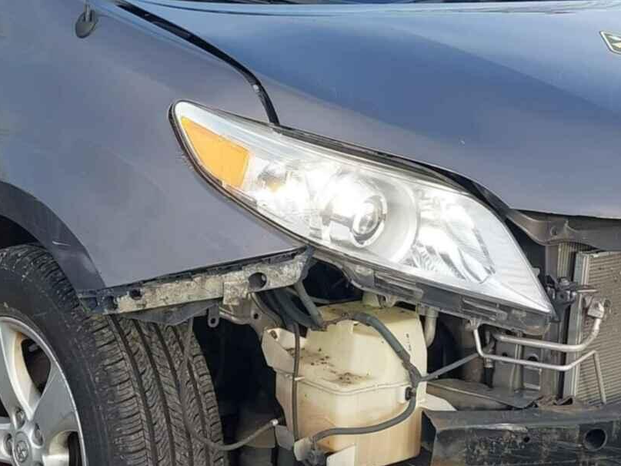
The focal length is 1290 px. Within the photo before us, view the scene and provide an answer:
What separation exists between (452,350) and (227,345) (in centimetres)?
47

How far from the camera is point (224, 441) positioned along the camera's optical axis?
2616mm

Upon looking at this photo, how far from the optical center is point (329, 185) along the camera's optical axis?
2.23 m

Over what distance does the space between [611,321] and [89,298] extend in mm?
959

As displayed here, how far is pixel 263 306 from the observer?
2.31 m

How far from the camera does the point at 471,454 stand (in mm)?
2278

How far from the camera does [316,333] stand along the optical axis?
2341 millimetres

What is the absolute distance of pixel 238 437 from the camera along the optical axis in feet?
8.26

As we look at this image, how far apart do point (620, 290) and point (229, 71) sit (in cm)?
83

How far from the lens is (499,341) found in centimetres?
234

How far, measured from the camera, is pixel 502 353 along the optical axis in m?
2.34

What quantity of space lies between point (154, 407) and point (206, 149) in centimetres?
48

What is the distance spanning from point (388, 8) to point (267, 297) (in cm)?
77

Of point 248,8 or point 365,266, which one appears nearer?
point 365,266

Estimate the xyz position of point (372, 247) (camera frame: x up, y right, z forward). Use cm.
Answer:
(-2, 11, 222)

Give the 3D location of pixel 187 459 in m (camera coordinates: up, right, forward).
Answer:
(-0.41, -0.23, 2.37)

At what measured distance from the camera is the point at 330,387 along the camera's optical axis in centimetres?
230

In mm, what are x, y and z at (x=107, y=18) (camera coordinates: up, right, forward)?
(412, -390, 2435)

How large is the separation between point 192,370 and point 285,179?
0.42 metres
